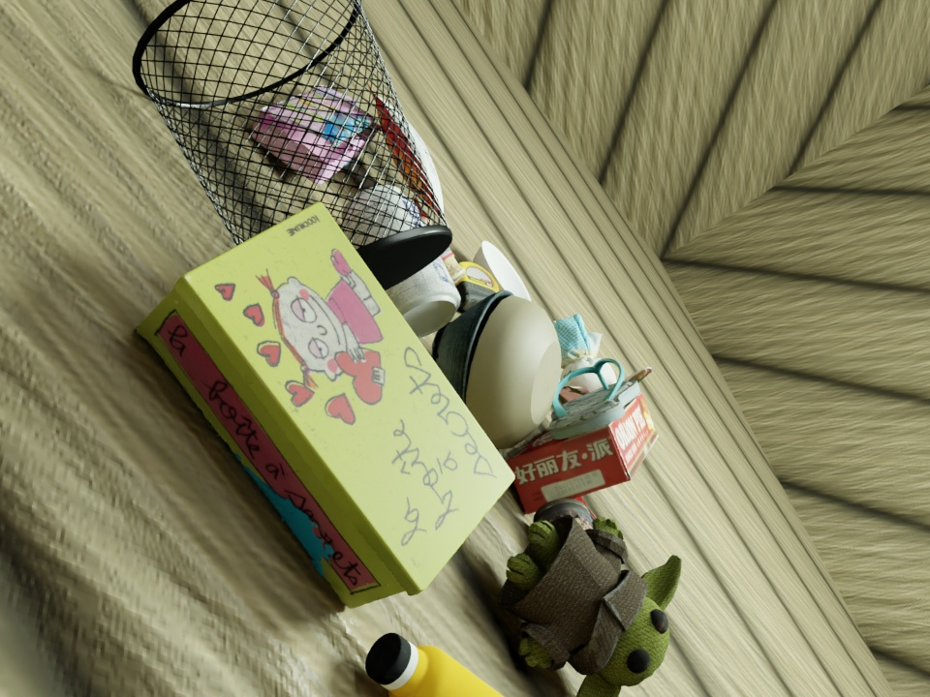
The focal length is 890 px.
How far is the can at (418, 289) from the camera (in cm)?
84.3
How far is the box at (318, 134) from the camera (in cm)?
91.5
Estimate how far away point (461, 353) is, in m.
0.837
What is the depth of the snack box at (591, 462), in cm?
95.7
